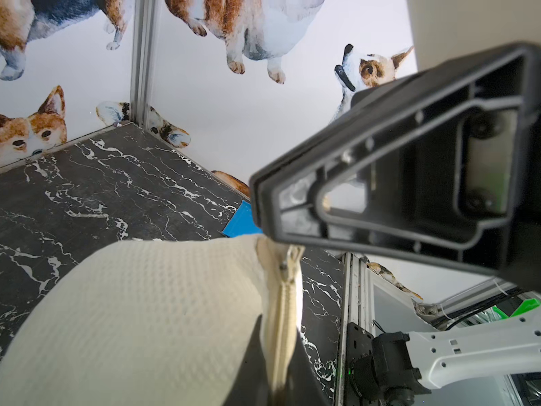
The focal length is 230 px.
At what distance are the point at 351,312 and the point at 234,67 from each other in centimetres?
61.8

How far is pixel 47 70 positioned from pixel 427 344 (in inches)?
31.28

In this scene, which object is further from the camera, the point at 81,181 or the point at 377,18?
the point at 81,181

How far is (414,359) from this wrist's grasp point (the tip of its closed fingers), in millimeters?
400

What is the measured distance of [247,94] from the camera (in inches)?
21.76

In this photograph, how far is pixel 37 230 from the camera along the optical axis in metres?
0.382

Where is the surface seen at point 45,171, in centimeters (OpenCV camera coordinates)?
(-43.2, -5.8, 44.9)

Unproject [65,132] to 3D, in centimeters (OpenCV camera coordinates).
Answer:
(-45.3, -14.7, 51.3)

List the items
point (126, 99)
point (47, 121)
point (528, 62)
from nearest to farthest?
point (528, 62) → point (47, 121) → point (126, 99)

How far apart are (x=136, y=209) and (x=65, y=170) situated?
153 millimetres

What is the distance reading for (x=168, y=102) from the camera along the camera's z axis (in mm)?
634

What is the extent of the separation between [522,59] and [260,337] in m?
0.116

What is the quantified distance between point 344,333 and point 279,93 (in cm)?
53.5

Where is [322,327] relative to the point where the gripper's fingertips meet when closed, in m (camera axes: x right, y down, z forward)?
(0.111, 0.206, 0.402)

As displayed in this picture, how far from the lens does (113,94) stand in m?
0.574

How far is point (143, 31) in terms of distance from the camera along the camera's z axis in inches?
20.51

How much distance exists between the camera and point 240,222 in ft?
1.880

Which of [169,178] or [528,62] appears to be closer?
[528,62]

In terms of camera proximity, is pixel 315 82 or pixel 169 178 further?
pixel 169 178

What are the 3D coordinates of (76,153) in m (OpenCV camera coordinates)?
(-0.419, -0.102, 0.503)

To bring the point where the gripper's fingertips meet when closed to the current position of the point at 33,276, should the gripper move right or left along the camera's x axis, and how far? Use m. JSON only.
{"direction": "left", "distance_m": 0.350}

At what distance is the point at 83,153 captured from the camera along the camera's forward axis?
1.668ft

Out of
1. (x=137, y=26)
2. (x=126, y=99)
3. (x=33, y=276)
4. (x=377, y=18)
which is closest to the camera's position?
(x=33, y=276)

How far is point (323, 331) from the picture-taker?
1.621 ft

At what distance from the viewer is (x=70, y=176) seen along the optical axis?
464 millimetres

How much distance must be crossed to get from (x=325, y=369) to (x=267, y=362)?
0.466 metres

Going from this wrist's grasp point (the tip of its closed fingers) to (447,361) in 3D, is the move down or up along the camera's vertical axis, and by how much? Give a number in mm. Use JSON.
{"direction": "down", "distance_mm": 175}
